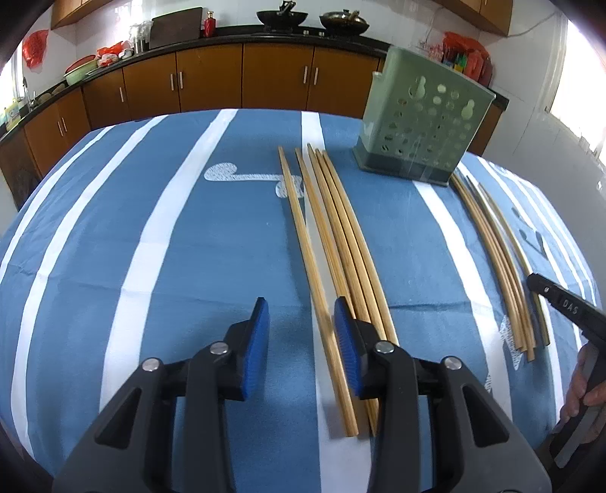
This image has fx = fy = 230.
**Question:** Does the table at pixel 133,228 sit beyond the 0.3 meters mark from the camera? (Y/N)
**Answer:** N

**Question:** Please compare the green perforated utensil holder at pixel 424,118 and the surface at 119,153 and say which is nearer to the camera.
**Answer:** The green perforated utensil holder at pixel 424,118, it seems.

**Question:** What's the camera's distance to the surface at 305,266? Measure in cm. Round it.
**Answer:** About 16 centimeters.

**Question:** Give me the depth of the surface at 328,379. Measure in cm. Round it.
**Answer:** It's roughly 11 centimeters from the lens.

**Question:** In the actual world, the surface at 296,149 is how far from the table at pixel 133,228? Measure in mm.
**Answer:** 189 millimeters

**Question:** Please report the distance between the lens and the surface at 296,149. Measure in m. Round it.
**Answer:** Depth: 0.25 meters.

